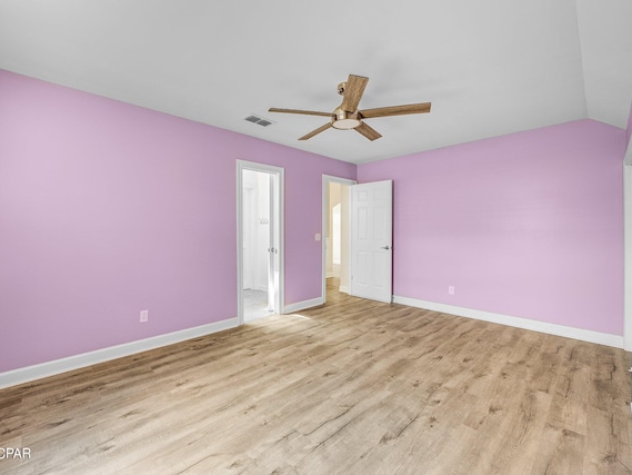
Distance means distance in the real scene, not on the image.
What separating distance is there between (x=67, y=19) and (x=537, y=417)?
157 inches

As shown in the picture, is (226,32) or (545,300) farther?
(545,300)

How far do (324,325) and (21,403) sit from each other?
2938 millimetres

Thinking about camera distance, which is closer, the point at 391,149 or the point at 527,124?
the point at 527,124

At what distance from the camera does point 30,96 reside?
2.38m

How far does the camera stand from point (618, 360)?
2.95 m

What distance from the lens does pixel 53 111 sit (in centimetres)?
249

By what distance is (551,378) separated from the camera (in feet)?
8.47

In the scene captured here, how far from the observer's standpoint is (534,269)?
3.81m

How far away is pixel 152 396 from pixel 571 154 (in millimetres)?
5002

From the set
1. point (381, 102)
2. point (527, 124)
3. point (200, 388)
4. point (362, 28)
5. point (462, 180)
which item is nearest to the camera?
point (362, 28)

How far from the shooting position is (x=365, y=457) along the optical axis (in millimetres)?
1647

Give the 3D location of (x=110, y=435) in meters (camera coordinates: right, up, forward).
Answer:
(-1.29, -1.24, 1.77)

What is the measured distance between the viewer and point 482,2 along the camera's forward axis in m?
1.67

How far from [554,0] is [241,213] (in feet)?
11.0

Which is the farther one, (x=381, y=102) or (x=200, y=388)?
(x=381, y=102)

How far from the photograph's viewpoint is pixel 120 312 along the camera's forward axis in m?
2.88

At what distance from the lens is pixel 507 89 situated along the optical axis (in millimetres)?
2702

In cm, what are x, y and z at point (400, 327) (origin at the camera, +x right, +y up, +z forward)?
(110, -118, 386)

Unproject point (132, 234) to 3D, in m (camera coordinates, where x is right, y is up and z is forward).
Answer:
(-1.91, 0.04, 2.95)

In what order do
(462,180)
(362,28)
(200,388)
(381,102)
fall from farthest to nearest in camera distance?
(462,180) > (381,102) > (200,388) > (362,28)

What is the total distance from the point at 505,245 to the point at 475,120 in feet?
5.65

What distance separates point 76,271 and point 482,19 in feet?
12.2
